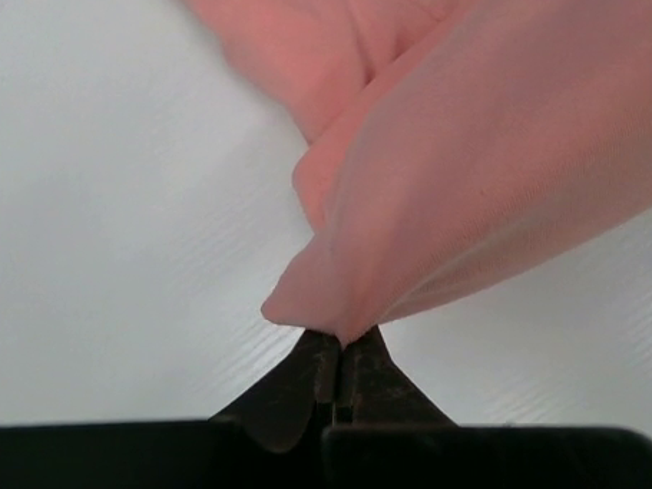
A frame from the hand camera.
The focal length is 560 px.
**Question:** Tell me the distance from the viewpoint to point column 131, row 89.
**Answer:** Roughly 30.0 centimeters from the viewpoint.

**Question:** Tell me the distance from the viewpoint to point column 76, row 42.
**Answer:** Roughly 30.6 centimeters from the viewpoint.

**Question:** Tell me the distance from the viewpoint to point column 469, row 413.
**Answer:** Roughly 27.1 centimeters from the viewpoint.

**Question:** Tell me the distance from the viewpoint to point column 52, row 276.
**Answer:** Roughly 31.6 centimeters from the viewpoint.

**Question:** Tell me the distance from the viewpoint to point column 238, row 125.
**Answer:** Roughly 28.9 centimeters from the viewpoint.

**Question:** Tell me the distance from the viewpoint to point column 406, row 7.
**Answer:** Roughly 24.9 centimeters from the viewpoint.

